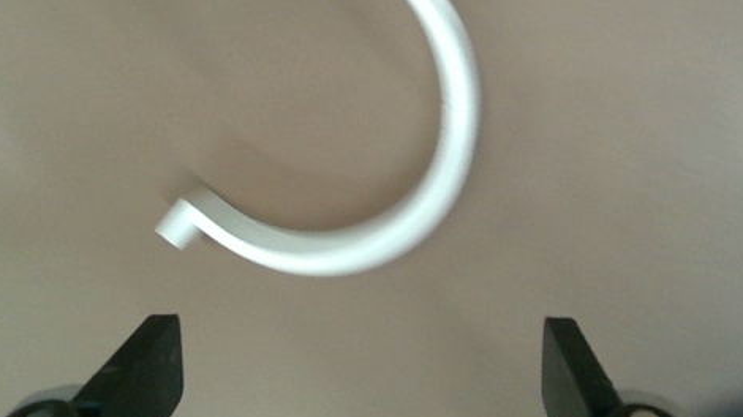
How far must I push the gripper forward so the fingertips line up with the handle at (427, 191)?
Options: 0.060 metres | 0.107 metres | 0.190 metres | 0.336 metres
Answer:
0.107 metres
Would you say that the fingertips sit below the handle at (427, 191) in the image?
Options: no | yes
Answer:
yes
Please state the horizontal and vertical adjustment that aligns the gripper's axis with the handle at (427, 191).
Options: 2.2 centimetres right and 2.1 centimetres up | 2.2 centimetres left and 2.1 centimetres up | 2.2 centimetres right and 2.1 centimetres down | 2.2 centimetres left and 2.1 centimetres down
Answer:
2.2 centimetres right and 2.1 centimetres up
